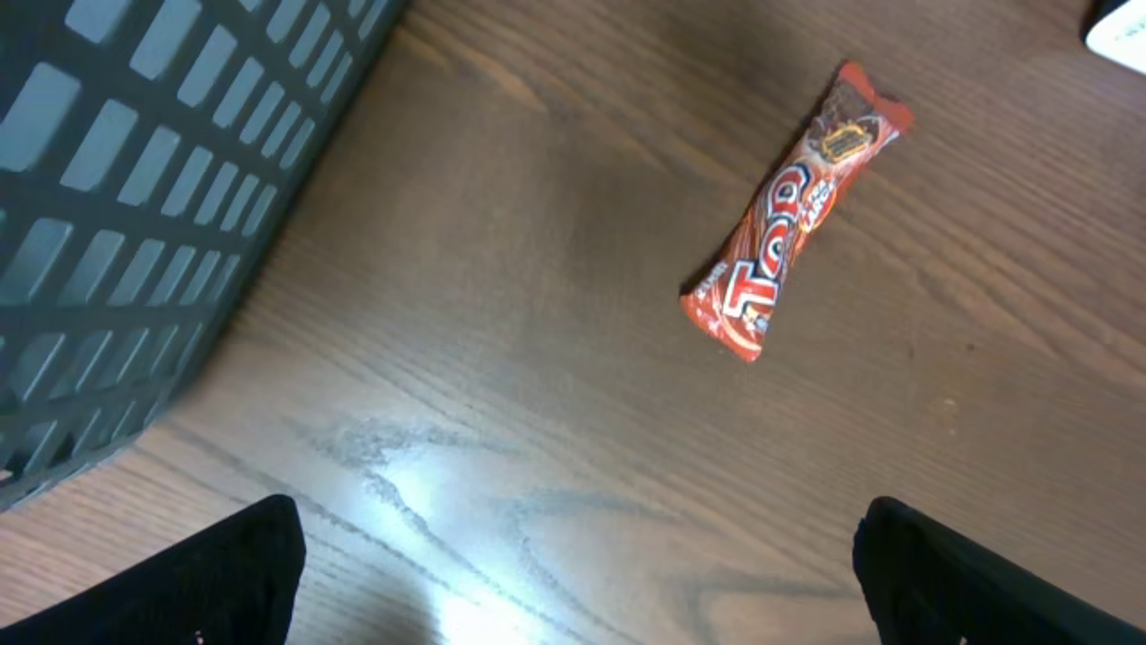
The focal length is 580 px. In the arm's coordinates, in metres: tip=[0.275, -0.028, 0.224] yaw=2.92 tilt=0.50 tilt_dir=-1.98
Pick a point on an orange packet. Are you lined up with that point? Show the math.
Orange packet: pixel (862, 119)
Spot straight below the gripper: (532, 396)
Gap right in the picture ≈ 0.188 m
Gap up in the picture ≈ 0.161 m
Picture right, in the arm's axes = (cos(yaw), sin(yaw)) = (cos(2.92), sin(2.92)) = (-0.976, 0.220)
Picture up, in the arm's axes = (-sin(yaw), cos(yaw)) = (-0.220, -0.976)
Move = gap right × picture right + gap up × picture up = 0.188 × (-0.976, 0.220) + 0.161 × (-0.220, -0.976) = (-0.219, -0.116) m
Goal = tip + move = (0.275, -0.028) + (-0.219, -0.116) = (0.056, -0.144) m
Distance to move = √((-0.219)² + (-0.116)²) = 0.248 m
Lined up (within 0.02 m)? 0.248 ≥ 0.02, so no
